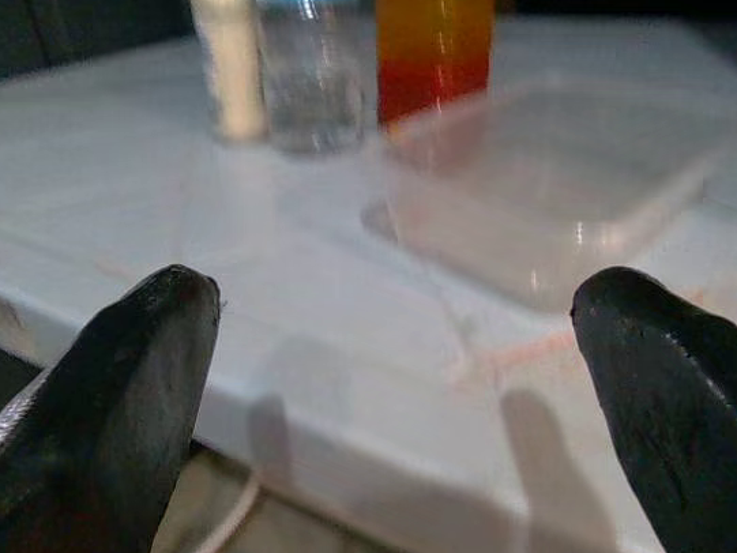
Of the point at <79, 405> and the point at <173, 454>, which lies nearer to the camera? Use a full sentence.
In the depth comparison of the point at <79, 405> and the point at <173, 454>, the closer one is the point at <79, 405>.
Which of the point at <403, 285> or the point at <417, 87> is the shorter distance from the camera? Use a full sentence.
Looking at the point at <403, 285> and the point at <417, 87>, what sits nearer the lens is the point at <403, 285>.
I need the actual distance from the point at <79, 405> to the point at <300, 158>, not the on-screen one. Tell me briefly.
Straight-line distance, the point at <79, 405> to the point at <300, 158>: 302mm.
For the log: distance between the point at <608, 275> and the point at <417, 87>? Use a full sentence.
Measured in 3D, the distance from the point at <608, 275> to the point at <417, 87> is 227mm.
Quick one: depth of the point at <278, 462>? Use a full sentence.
From the viewpoint of this photo, the point at <278, 462> is 183mm away.
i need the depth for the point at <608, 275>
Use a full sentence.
The range from the camera to the point at <608, 275> is 96mm.
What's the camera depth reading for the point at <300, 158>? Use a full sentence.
The distance between the lens and the point at <300, 158> is 348mm.
